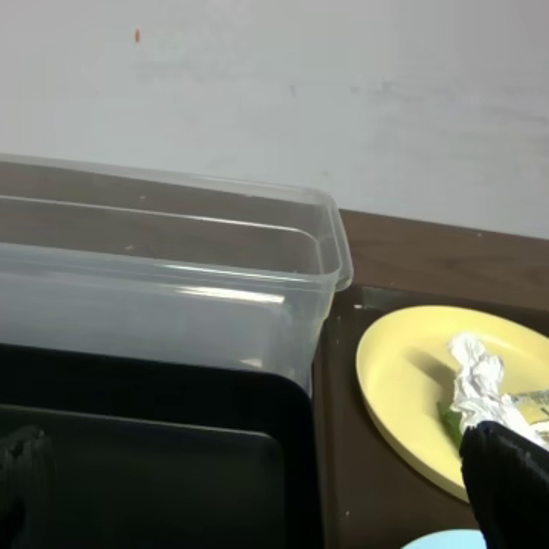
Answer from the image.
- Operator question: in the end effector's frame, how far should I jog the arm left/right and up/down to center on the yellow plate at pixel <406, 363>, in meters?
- right: 0.111 m / down: 0.148 m
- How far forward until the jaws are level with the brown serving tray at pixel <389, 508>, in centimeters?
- 11.3 cm
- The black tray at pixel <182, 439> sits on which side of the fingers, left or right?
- left
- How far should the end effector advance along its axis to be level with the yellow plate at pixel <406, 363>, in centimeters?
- 23.0 cm
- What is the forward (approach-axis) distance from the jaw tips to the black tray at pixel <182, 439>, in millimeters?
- 146 mm
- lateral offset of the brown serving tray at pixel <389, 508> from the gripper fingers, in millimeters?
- right: 73 mm
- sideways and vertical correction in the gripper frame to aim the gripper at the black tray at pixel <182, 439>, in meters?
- left: 0.043 m / down: 0.141 m
